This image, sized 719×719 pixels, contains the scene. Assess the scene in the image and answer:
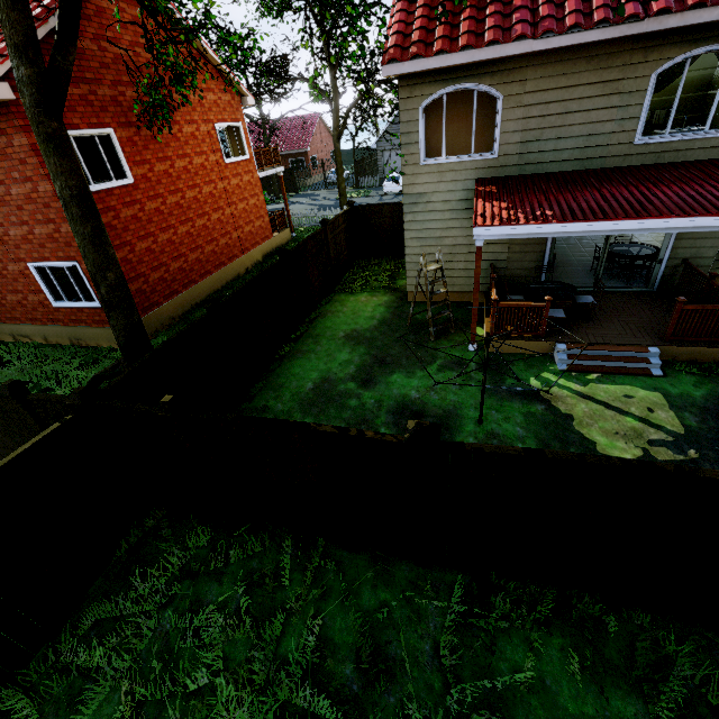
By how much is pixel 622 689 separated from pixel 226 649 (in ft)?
14.6

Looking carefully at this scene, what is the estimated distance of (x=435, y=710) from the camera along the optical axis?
148 inches

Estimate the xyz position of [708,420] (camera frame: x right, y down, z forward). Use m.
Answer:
(6.32, 1.11, 6.52)

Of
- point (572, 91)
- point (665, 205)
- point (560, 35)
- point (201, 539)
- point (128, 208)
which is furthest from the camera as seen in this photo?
point (128, 208)

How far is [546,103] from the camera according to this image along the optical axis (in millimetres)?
8500

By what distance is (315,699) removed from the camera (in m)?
3.85

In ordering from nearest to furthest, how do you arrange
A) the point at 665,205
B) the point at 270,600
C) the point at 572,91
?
the point at 270,600
the point at 665,205
the point at 572,91

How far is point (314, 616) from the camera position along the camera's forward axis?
459cm

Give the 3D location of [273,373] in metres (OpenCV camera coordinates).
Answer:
(-2.25, 0.37, 9.41)

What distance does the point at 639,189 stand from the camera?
7574 mm

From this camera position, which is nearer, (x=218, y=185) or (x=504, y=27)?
(x=504, y=27)

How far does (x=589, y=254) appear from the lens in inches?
510

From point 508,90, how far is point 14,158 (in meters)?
12.1

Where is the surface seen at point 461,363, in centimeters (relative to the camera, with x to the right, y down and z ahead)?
(250, 10, 885)

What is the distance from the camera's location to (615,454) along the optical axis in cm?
613

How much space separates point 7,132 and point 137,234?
11.3 feet

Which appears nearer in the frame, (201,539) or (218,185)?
(201,539)

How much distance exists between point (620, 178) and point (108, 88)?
13669mm

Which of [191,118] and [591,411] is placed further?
[191,118]

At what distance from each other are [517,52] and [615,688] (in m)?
10.9

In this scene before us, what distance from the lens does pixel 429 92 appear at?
8.95 m

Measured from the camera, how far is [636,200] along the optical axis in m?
7.22

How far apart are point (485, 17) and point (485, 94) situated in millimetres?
3132
